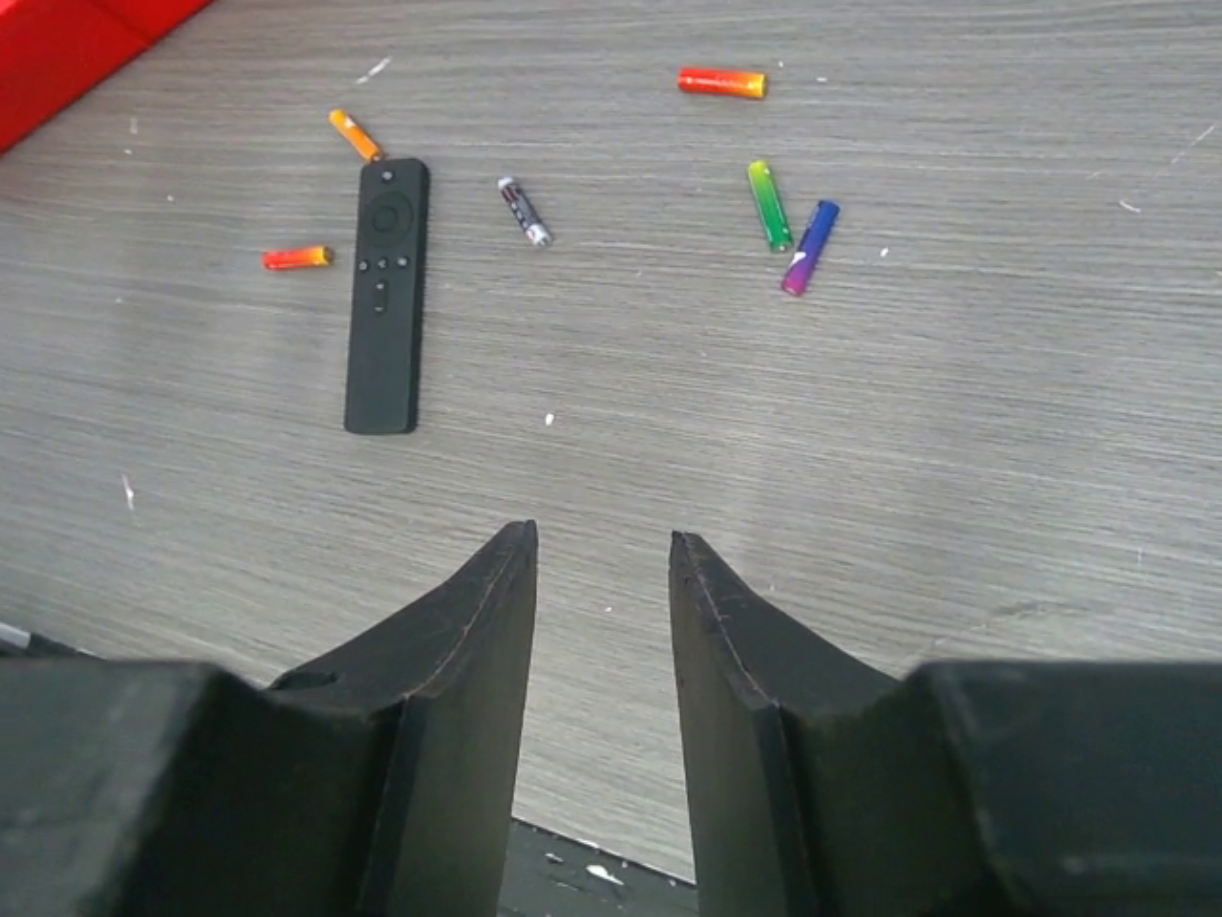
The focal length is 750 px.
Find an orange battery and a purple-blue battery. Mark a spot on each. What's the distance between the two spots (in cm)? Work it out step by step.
Orange battery: at (694, 77), depth ≈ 35.9 cm
Purple-blue battery: at (816, 234), depth ≈ 33.2 cm
Difference across the image ≈ 9.8 cm
Depth difference = 35.9 - 33.2 = 2.7 cm
Total distance = sqrt(difference across the image^2 + depth difference^2) = sqrt(9.8^2 + 2.7^2) = 10.2 cm
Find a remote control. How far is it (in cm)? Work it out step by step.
Pixel: (392, 220)
Edges: (379, 433), (397, 160)
Size in pixels = sqrt((397 - 379)^2 + (433 - 160)^2) = 274 px
Real size ≈ 14.9 cm
Depth = focal length * real size / size in pixels = 750 * 14.9 / 274 = 40.8 cm
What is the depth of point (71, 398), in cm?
47.5
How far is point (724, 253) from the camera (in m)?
0.353
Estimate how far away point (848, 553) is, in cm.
32.0
